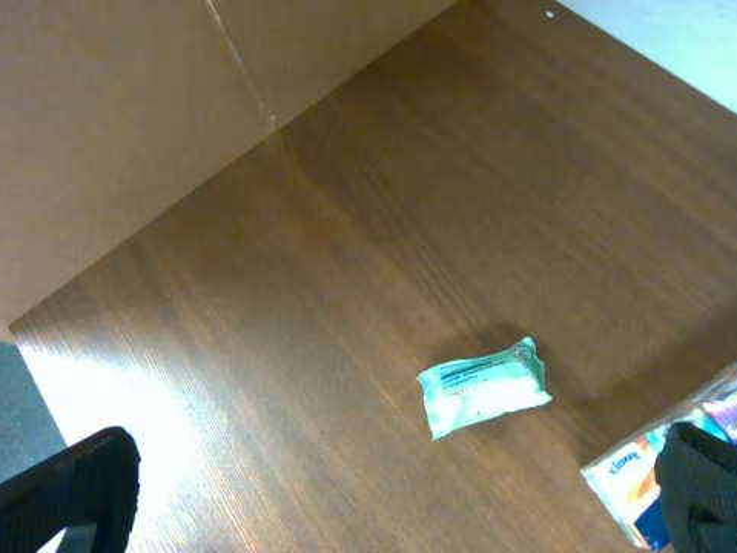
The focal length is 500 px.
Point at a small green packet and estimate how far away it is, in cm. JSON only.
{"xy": [479, 389], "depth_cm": 45.1}
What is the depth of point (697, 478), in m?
0.081
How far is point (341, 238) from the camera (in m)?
0.576
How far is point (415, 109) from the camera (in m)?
0.640
